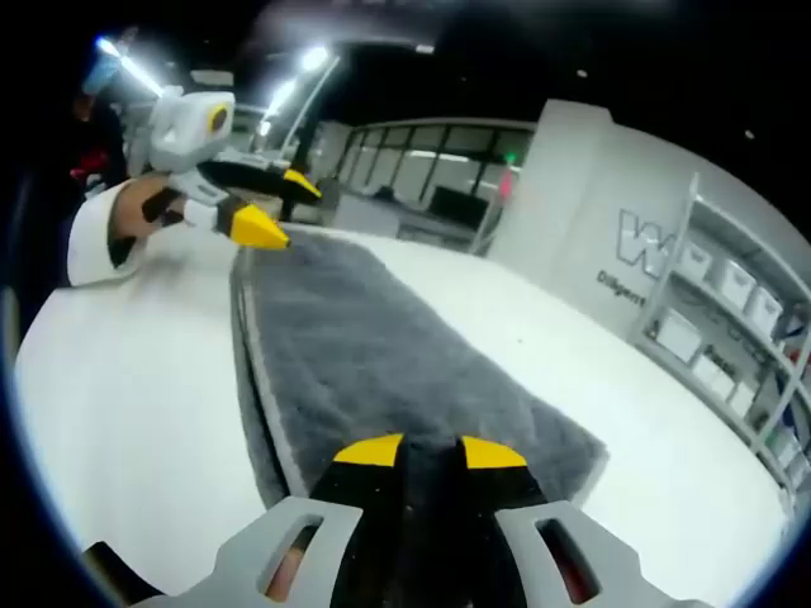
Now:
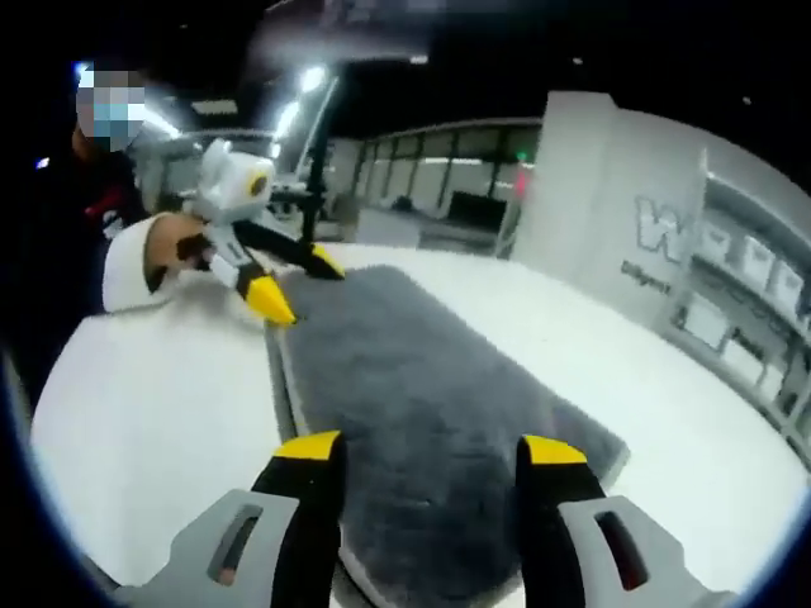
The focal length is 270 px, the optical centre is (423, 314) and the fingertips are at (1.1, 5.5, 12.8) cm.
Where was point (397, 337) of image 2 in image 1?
[366, 322]
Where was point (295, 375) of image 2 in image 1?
[264, 351]
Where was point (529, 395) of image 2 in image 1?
[503, 396]
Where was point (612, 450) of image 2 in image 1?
[594, 450]
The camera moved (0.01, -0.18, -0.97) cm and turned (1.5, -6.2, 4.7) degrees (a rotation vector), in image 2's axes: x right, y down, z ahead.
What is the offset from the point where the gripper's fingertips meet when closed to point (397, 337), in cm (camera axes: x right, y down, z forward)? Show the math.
In image 1: (366, 322)
Lens distortion: small
Corrected for the turn = (366, 322) rotated by (-1.5, 6.2, -4.7) degrees = (397, 332)
Parallax in y = 332 - 337 = -5 px, too small to triangulate
Estimated depth ≈ 20.6 cm
Right of the camera = (x - centre x) × depth / focal length = (397 - 423) × 20.6 / 270 = -2.0 cm
Down from the camera = (y - centre y) × depth / focal length = (337 - 314) × 20.6 / 270 = 1.8 cm
From the fingertips = (right, down, depth) - fingertips = (-2.0, 1.8, 20.6) - (1.1, 5.5, 12.8) = (-3.1, -3.7, 7.8) cm
Between the fingers? no
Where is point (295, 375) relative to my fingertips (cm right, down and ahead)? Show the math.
In image 1: (264, 351)
Lens distortion: too large to triangulate
Estimated depth ≈ 14.5 cm
Right of the camera ≈ -7.6 cm
Down from the camera ≈ 3.7 cm
From the fingertips = (right, down, depth) - fingertips = (-7.6, 3.7, 14.5) - (1.1, 5.5, 12.8) = (-8.7, -1.8, 1.7) cm
Between the fingers? no
